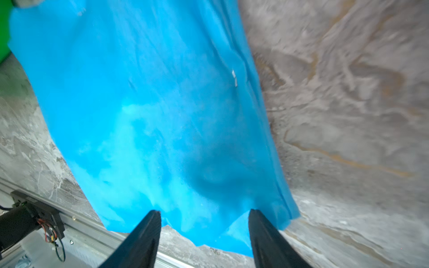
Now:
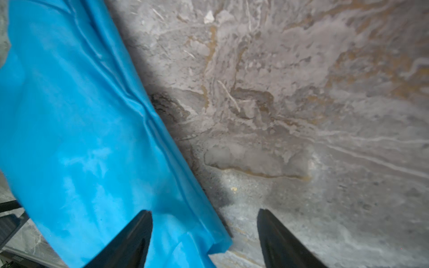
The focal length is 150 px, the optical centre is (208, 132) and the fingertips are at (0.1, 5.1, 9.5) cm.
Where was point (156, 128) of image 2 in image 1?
[253, 90]
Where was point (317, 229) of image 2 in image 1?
[395, 225]
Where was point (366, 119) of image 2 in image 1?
out of view
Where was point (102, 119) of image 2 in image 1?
[190, 70]
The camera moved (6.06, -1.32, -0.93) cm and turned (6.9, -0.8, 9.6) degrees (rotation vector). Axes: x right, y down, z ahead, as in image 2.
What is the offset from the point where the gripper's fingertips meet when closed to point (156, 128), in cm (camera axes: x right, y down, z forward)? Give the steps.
Match in image 1: (253, 90)
Lens distortion: small
Without the rotation = (253, 90) rotated by (-6.9, 0.8, -9.6) degrees = (248, 102)
Disparity in x = 248 - 156 = 92 px
Pixels from centre = 248 - 208 = 40 px
Depth = (focal length * move right - pixels from centre * move ahead) / disparity = (150 * 6.06 - 40 * (-0.93)) / 92 = (909 - (-37.2)) / 92 = 946.2 / 92 = 10.3 cm
Right of the camera = (x - centre x) * depth / focal length = (156 - 208) * 10.3 / 150 = -3.6 cm
Down from the camera = (y - centre y) * depth / focal length = (128 - 132) * 10.3 / 150 = -0.3 cm
From the fingertips = (right, down, depth) - fingertips = (-3.6, -0.3, 10.3) - (0.1, 5.1, 9.5) = (-3.7, -5.4, 0.8) cm
Between the fingers? no
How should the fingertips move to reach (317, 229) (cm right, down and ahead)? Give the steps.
Match in image 1: (395, 225)
Lens distortion: small
Without the rotation = (395, 225) rotated by (-6.9, 0.8, -9.6) degrees = (431, 217)
Disparity in x = 431 - 317 = 114 px
Pixels from centre = 431 - 208 = 223 px
Depth = (focal length * move right - pixels from centre * move ahead) / disparity = (150 * 6.06 - 223 * (-0.93)) / 114 = (909 - (-207.39)) / 114 = 1116.39 / 114 = 9.8 cm
Right of the camera ≈ 7.2 cm
Down from the camera ≈ 5.9 cm
From the fingertips = (right, down, depth) - fingertips = (7.2, 5.9, 9.8) - (0.1, 5.1, 9.5) = (7.1, 0.8, 0.3) cm
Between the fingers? no
